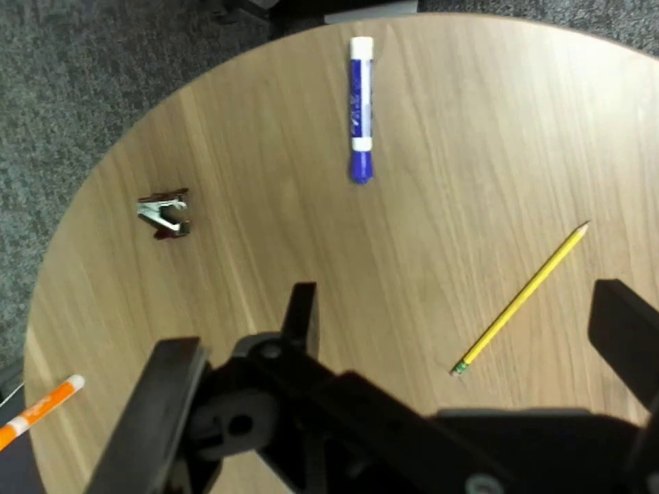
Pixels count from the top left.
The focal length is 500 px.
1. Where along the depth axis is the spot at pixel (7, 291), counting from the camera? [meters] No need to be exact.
It's about 1.61m away.
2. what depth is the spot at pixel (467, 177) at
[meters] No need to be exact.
Around 0.44m.
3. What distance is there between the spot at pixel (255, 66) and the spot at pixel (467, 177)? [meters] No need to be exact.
0.22m or so.
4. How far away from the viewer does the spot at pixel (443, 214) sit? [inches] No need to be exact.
It's 18in away.
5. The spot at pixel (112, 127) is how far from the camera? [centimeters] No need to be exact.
Estimated at 137cm.
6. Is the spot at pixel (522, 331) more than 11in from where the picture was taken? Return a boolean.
true
